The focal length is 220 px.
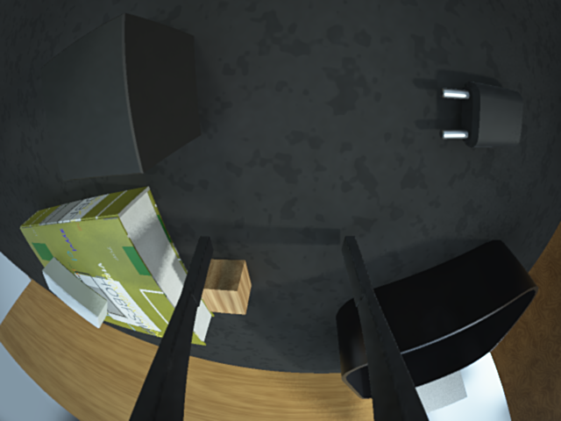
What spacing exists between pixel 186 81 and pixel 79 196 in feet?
0.420

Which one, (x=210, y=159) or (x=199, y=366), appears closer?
(x=210, y=159)

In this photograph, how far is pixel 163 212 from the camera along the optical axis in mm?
117

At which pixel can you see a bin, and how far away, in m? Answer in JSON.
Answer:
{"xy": [441, 315], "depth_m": 0.099}

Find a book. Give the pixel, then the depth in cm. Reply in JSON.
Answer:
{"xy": [118, 257], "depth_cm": 9.9}

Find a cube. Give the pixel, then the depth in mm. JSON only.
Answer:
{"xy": [227, 287], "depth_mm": 114}

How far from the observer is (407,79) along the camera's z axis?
2.86 inches

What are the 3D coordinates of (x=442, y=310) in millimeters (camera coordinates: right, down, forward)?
(100, 62, 101)

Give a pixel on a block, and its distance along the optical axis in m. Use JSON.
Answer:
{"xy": [75, 293], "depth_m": 0.113}

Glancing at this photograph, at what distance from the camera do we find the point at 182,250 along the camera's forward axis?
132 mm

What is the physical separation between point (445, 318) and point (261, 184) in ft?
0.439

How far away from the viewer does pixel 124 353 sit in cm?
42.8

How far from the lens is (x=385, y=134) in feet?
0.286

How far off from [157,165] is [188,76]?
50 mm

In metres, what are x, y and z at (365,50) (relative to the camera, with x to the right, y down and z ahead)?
(0.034, -0.065, 0.069)

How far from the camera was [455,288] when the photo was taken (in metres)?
0.107

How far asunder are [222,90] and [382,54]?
70 mm

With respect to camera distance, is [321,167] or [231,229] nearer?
[321,167]

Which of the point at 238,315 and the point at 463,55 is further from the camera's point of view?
the point at 238,315

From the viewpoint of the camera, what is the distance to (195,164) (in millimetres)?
101

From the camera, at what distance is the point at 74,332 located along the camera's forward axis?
408 millimetres
